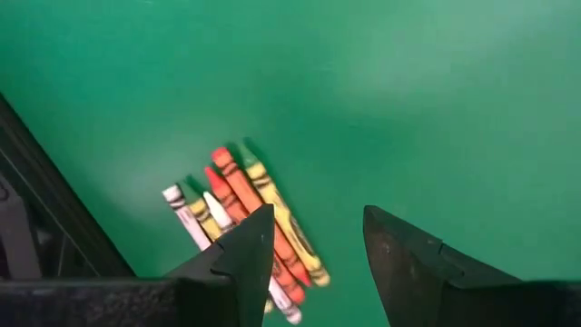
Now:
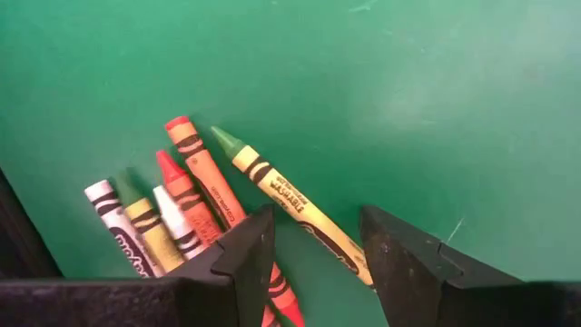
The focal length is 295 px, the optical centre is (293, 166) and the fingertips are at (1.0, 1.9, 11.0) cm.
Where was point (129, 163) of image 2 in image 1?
[188, 173]
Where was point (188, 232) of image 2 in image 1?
[229, 222]
